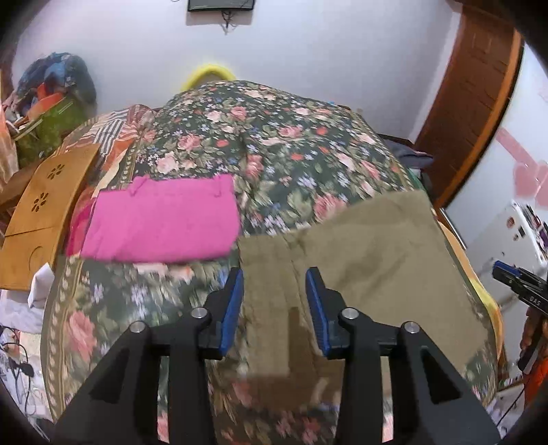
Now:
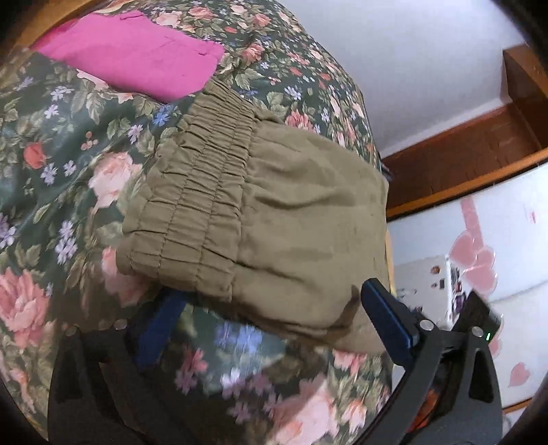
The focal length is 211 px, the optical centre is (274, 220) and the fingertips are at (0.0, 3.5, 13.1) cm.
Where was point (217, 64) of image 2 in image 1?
[235, 195]
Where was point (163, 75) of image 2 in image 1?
[200, 235]
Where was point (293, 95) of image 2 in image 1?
[307, 185]
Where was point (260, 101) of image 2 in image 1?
[286, 212]
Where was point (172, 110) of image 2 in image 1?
[228, 270]
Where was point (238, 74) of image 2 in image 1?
[256, 194]
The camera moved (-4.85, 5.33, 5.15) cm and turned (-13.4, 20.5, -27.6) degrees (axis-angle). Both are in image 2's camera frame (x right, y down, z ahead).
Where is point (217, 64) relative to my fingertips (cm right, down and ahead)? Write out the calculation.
Same point in image 1: (235, 195)
Lens distortion: too large to triangulate
Estimated depth ≈ 21.4 cm
Right of the camera ≈ -7.5 cm
Down from the camera ≈ -20.7 cm
From the fingertips = (right, down, depth) - fingertips = (-7.5, -20.7, 21.4) - (0.0, 3.5, 13.1) = (-7.5, -24.2, 8.3) cm
Would the fingertips close on that exact spot? no
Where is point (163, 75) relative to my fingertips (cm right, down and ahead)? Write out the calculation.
Same point in image 1: (200, 235)
Lens distortion: too large to triangulate
Estimated depth ≈ 16.2 cm
Right of the camera ≈ -11.9 cm
Down from the camera ≈ -15.6 cm
From the fingertips = (right, down, depth) - fingertips = (-11.9, -15.6, 16.2) - (0.0, 3.5, 13.1) = (-11.9, -19.1, 3.1) cm
Would the fingertips close on that exact spot? no
